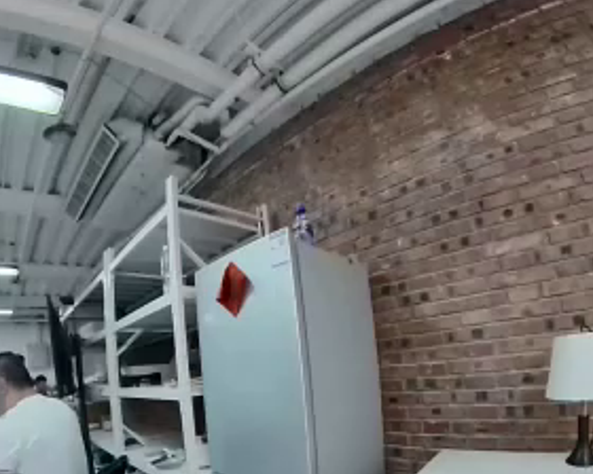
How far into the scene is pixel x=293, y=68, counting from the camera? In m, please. 1.636
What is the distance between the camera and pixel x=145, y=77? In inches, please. 73.3
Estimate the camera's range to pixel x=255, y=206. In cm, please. 202.9
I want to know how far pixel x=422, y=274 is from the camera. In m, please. 1.290
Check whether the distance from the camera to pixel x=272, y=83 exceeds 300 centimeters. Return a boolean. False
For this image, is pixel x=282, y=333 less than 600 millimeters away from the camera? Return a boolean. False
